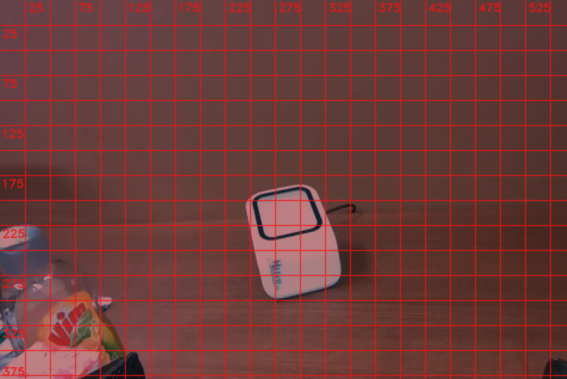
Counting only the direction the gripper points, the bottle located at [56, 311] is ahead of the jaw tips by 0.16 metres.
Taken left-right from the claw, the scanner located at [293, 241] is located 0.05 metres to the left.
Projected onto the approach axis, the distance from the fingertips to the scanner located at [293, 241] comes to 0.33 metres.
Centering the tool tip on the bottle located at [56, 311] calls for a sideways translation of 0.20 metres to the left.
